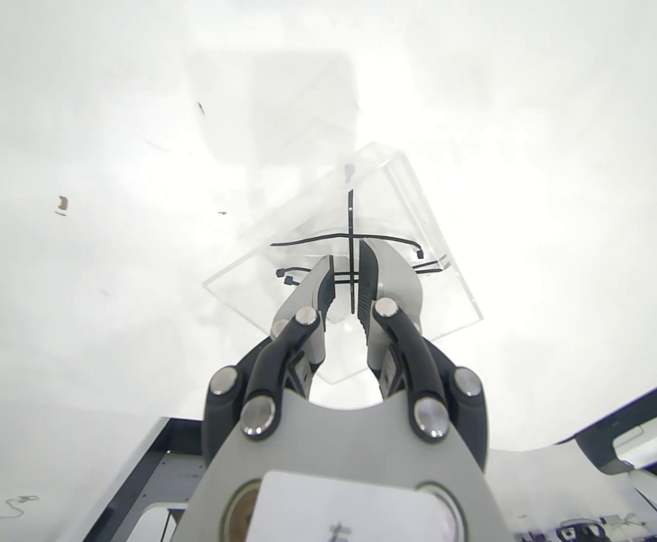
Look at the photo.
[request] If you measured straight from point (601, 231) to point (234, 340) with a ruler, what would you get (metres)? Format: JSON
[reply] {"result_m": 0.257}
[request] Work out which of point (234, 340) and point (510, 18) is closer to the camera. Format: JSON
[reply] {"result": "point (510, 18)"}
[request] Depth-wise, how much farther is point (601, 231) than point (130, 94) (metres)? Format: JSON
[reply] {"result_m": 0.045}
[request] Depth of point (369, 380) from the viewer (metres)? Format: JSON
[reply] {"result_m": 0.213}
